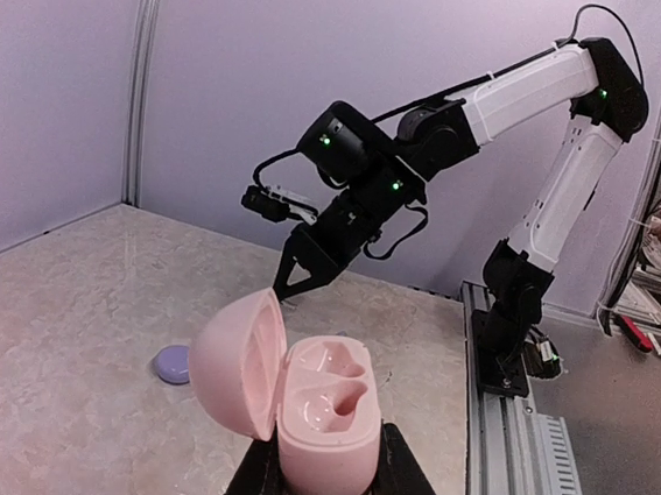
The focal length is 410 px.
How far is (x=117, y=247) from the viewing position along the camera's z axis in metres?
0.62

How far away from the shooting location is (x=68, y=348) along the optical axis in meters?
0.38

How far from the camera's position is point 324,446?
0.228 feet

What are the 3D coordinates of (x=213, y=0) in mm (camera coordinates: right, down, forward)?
(-225, -480, 680)

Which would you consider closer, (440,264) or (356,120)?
(356,120)

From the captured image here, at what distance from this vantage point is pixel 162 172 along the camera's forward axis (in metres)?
0.84

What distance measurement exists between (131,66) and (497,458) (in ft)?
3.01

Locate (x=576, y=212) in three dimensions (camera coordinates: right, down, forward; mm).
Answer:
(300, -41, 440)

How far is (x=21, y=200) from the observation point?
56.8 centimetres

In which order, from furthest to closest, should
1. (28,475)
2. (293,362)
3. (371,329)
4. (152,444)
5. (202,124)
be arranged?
(202,124)
(371,329)
(152,444)
(28,475)
(293,362)

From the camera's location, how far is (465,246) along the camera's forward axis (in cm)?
72.4

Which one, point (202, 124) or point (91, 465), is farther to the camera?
point (202, 124)

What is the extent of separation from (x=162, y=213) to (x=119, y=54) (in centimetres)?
36.5

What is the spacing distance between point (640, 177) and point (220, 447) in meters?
0.77

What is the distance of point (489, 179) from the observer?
2.213 feet

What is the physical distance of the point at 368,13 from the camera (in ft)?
2.06

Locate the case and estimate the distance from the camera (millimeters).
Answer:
(325,424), 79 millimeters

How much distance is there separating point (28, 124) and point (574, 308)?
1043 millimetres
